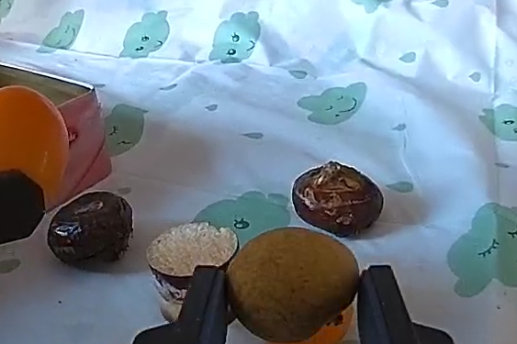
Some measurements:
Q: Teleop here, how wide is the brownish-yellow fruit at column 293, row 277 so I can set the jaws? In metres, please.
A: Maybe 0.027 m.
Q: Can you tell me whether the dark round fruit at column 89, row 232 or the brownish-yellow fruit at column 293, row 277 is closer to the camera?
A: The brownish-yellow fruit is nearer the lens.
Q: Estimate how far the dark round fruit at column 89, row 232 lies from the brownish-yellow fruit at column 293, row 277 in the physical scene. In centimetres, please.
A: Somewhere around 13.3 cm.
